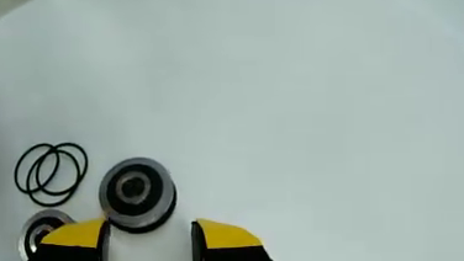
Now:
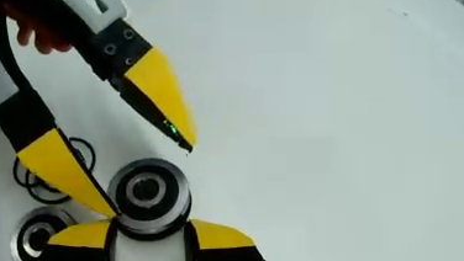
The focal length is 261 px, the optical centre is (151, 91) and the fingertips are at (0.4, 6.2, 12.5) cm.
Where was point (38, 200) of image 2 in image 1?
[39, 204]
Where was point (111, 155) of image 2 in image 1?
[102, 156]
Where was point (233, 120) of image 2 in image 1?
[215, 111]
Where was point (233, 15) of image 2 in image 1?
[213, 6]
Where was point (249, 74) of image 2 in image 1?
[231, 64]
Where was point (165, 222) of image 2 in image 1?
[154, 216]
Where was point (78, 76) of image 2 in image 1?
[65, 78]
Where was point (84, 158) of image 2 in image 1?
[77, 161]
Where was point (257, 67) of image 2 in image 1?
[238, 56]
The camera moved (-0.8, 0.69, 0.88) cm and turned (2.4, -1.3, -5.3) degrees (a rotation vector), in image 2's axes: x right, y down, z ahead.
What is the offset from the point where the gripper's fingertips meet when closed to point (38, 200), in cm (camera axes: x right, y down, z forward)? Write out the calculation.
Same point in image 1: (39, 204)
Lens distortion: too large to triangulate
Estimated depth ~ 14.4 cm
Right of the camera ~ -7.1 cm
Down from the camera ~ 6.9 cm
Offset = (right, down, depth) - fingertips = (-7.1, 6.9, 14.4) - (0.4, 6.2, 12.5) = (-7.5, 0.7, 1.9) cm
Would closing now pinch that exact spot? no
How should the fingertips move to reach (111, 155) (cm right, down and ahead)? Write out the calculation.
Same point in image 1: (102, 156)
Lens distortion: small
Corrected for the turn = (102, 156) rotated by (-2.4, 1.3, 5.3) degrees = (101, 163)
Disparity in x = 101 - 111 = -10 px
Pixels from centre = 101 - 151 = -50 px
Depth = (focal length * move right - pixels from centre * move ahead) / disparity = (261 * (-0.8) - (-50) * 0.88) / (-10) = (-208.8 - (-44)) / (-10) = -164.8 / (-10) = 16.5 cm
Right of the camera ~ -2.6 cm
Down from the camera ~ 4.2 cm
Offset = (right, down, depth) - fingertips = (-2.6, 4.2, 16.5) - (0.4, 6.2, 12.5) = (-3.0, -2.0, 4.0) cm
Would closing now pinch that exact spot? no
